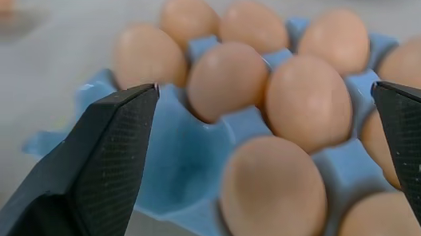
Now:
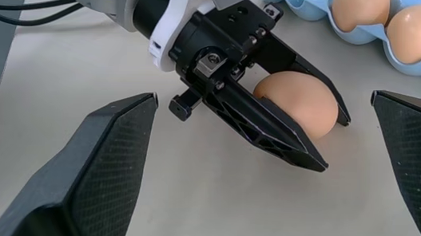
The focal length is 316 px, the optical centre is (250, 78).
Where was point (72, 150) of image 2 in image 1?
on the gripper
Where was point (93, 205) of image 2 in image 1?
on the gripper
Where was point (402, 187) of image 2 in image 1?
on the gripper
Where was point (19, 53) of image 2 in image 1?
out of view
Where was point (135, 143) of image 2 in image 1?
on the gripper
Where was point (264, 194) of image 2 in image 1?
out of view
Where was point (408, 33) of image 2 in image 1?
out of view
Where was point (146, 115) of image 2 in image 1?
on the gripper
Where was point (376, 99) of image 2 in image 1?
on the gripper
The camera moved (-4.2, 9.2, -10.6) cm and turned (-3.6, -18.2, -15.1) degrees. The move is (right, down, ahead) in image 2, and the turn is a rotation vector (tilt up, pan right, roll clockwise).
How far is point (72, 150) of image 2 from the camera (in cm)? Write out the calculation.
Same point in image 1: it moves with the camera, so can't triangulate
Estimated depth ≈ 6.5 cm
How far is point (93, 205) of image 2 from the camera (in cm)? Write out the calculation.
Same point in image 1: it moves with the camera, so can't triangulate
Estimated depth ≈ 6.2 cm
